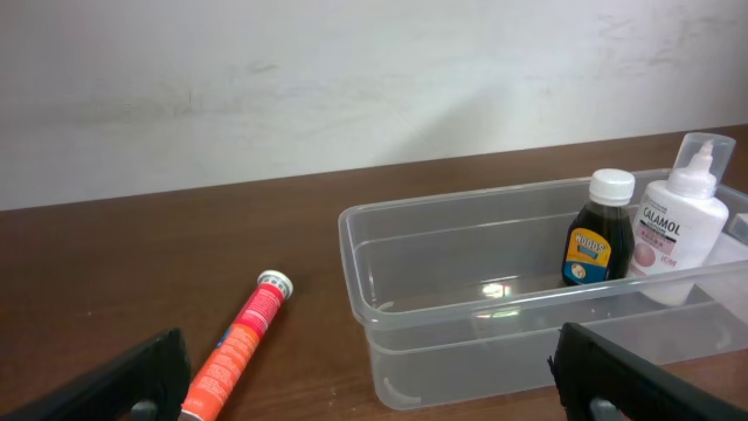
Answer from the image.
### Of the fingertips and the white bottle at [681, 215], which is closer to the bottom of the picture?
The fingertips are nearer the bottom of the picture than the white bottle at [681, 215].

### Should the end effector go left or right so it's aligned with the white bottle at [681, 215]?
Confirmed: right.

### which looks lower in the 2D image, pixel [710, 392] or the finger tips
Pixel [710, 392] is lower in the 2D image.

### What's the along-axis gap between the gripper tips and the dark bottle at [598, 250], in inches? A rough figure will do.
8 inches along the approach axis.

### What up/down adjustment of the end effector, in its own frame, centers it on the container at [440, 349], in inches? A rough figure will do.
The gripper should go 4 inches down.

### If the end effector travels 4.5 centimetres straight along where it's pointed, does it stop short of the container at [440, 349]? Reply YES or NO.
YES

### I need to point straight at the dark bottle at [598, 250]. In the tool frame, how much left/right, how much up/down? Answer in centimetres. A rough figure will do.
Go 19 centimetres right and 10 centimetres down.

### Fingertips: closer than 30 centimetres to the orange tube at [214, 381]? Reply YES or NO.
YES

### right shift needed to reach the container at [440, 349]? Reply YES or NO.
YES

